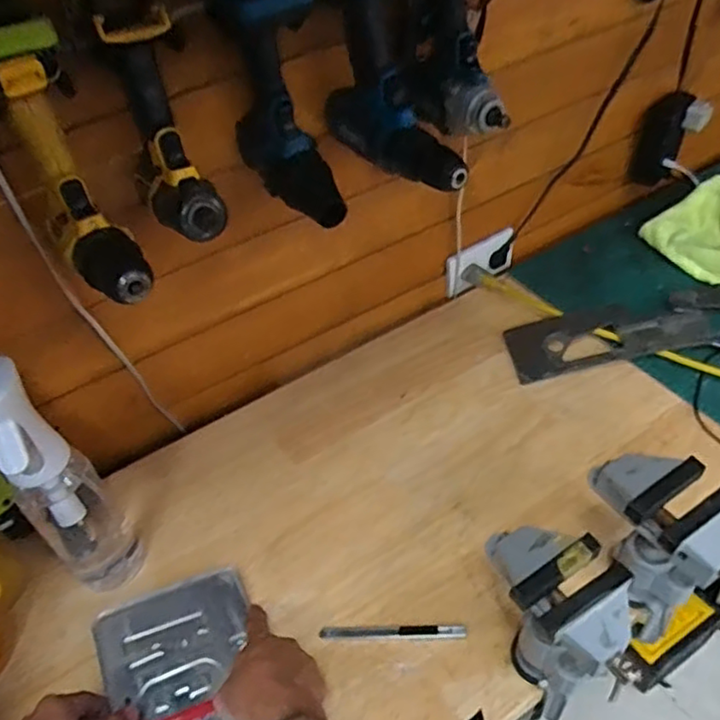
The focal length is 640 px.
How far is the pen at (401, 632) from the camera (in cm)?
59.0
